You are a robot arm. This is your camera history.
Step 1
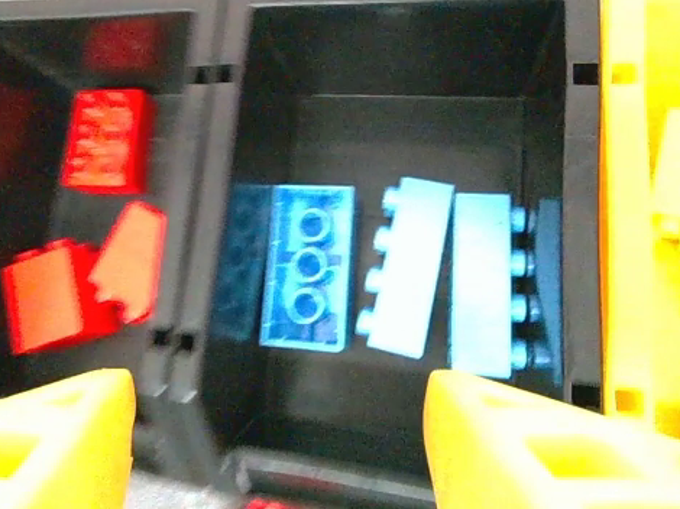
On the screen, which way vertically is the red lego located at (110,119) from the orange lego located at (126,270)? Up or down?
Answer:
up
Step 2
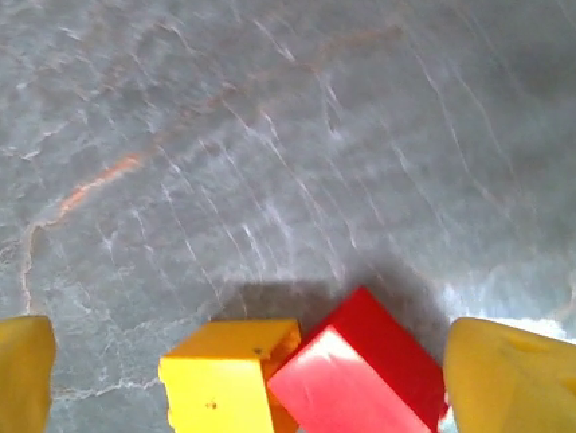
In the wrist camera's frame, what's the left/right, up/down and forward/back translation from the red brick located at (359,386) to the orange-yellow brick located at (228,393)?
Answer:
left 0.037 m / down 0.011 m / forward 0.020 m
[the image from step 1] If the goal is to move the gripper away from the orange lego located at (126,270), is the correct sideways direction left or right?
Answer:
right
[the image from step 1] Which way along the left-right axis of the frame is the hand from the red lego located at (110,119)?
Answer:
right
